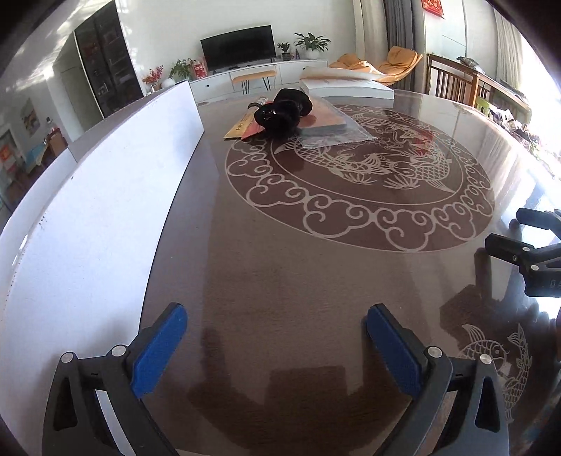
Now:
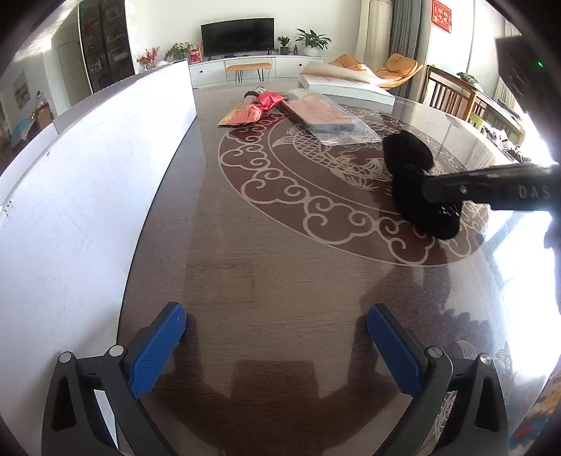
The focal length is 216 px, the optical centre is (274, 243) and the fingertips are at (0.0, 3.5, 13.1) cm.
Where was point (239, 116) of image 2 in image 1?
[243, 128]
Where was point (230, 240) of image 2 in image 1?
[237, 241]
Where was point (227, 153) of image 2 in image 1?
[233, 164]
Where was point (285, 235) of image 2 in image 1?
[286, 234]
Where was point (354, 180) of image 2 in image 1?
[352, 176]
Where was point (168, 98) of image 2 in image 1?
[175, 118]
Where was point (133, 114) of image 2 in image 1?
[144, 136]
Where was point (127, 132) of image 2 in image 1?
[139, 153]
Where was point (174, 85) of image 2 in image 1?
[180, 104]
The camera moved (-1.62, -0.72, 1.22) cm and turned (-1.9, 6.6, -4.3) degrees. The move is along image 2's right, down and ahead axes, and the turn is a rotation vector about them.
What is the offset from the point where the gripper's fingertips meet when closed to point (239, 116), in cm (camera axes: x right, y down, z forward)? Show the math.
In image 1: (243, 128)
Lens distortion: too large to triangulate
Estimated depth ~ 24.3 cm
Right of the camera ~ -4.6 cm
Down from the camera ~ -16.4 cm
From the fingertips = (right, down, depth) - fingertips = (-4.6, -16.4, 24.3) - (0.0, 3.5, 13.1) = (-4.6, -19.9, 11.2) cm
Would closing now pinch that exact spot? no
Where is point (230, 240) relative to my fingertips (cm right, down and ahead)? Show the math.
In image 1: (237, 241)
Lens distortion: small
With the camera's turn undone = (237, 241) rotated by (1.9, -6.6, 4.3) degrees = (211, 230)
Parallax in x = 211 - 230 = -19 px
Pixels from centre = 211 - 274 = -63 px
Depth = (focal length * move right - pixels from centre * move ahead) / parallax = (216 * (-1.62) - (-63) * 1.22) / (-19) = (-349.92 - (-76.86)) / (-19) = -273.06 / (-19) = 14.4 cm
Right of the camera = (x - centre x) * depth / focal length = (230 - 274) * 14.4 / 216 = -2.9 cm
Down from the camera = (y - centre y) * depth / focal length = (240 - 243) * 14.4 / 216 = -0.2 cm
From the fingertips = (right, down, depth) - fingertips = (-2.9, -0.2, 14.4) - (0.0, 3.5, 13.1) = (-2.9, -3.7, 1.3) cm
Would closing now pinch that exact spot? no
